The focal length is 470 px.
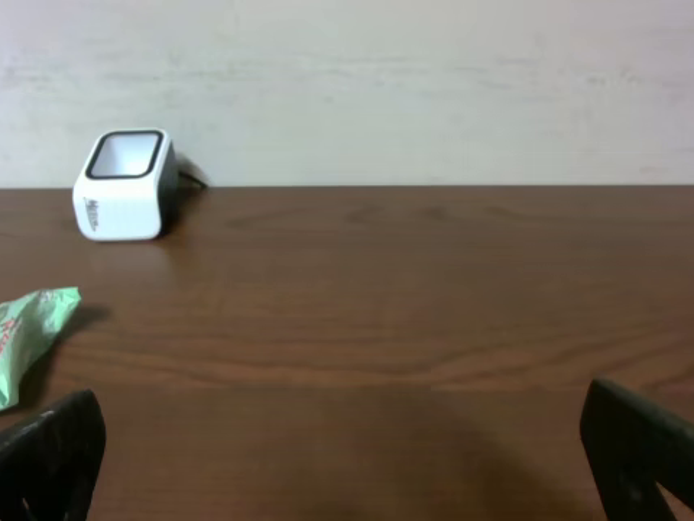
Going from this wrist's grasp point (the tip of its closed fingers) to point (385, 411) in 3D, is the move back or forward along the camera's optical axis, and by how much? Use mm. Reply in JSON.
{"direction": "forward", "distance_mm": 199}

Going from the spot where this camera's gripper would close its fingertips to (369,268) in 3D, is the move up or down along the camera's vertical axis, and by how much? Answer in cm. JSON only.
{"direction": "up", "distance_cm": 2.7}

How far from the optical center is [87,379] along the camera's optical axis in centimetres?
32.1

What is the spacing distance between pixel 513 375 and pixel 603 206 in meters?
0.318

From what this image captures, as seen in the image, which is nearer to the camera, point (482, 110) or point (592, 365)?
point (592, 365)

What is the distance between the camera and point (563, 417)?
0.288 metres

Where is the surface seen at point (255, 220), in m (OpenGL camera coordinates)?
(-0.103, 0.045, -0.525)

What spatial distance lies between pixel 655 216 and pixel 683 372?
0.258m

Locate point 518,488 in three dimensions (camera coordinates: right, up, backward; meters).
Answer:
(0.090, -0.120, -0.249)

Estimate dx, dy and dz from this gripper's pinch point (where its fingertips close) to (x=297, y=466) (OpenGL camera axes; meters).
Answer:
(-0.025, -0.081, -0.167)

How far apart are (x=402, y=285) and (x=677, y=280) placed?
0.786 feet

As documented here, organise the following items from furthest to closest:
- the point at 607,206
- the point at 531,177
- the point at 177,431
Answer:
1. the point at 531,177
2. the point at 607,206
3. the point at 177,431

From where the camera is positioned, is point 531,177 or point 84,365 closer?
point 84,365

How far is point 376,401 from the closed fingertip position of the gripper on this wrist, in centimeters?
21.4

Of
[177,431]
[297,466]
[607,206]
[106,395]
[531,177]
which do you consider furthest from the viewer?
[531,177]

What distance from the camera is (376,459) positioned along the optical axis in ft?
0.870

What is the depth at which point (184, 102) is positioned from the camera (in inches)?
21.67

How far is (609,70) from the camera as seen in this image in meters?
0.531

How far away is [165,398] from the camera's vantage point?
1.003 ft

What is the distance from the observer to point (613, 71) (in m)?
0.532

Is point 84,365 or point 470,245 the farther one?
point 470,245

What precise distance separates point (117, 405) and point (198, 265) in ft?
0.561

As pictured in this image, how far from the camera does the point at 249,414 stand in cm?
29.3

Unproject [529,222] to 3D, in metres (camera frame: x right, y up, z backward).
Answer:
(0.196, 0.041, -0.509)

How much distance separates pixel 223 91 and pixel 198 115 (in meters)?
0.043

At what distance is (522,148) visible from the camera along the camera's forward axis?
0.577 metres

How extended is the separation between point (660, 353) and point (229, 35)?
505mm
